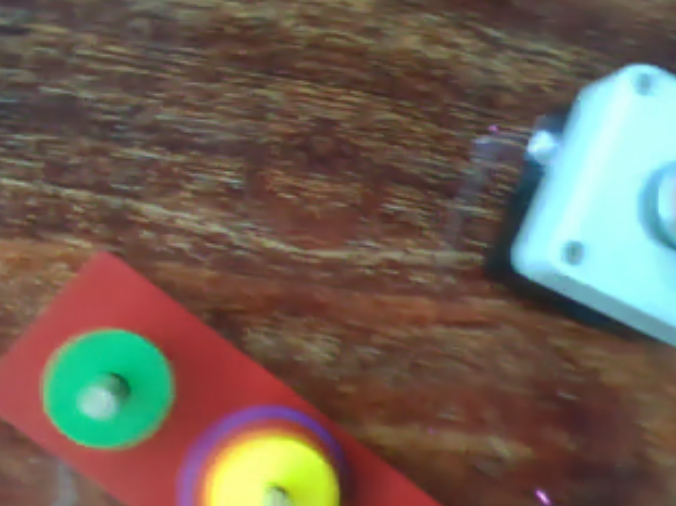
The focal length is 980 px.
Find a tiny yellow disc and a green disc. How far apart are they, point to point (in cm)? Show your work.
Tiny yellow disc: pixel (272, 461), depth ~ 29.3 cm
Green disc: pixel (107, 365), depth ~ 27.9 cm
Offset in the image plane ~ 5.4 cm
Depth offset = 29.3 - 27.9 = 1.4 cm
Total distance = sqrt(offset in the image plane**2 + depth offset**2) = sqrt(5.4**2 + 1.4**2) = 5.6 cm
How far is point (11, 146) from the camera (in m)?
0.311
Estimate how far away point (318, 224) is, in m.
0.336
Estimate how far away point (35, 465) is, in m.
0.310
